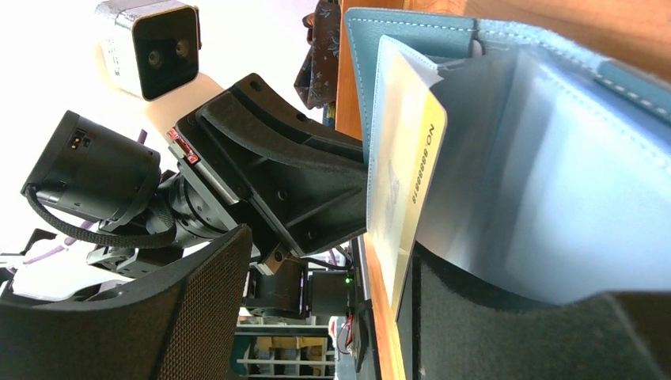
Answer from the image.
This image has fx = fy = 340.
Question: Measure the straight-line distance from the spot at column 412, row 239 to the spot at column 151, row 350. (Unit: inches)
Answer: 2.8 in

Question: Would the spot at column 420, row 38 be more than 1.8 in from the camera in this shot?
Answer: yep

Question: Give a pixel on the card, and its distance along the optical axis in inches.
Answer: column 403, row 182, 4.3 in

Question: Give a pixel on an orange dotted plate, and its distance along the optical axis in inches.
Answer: I don't see any orange dotted plate in this image.

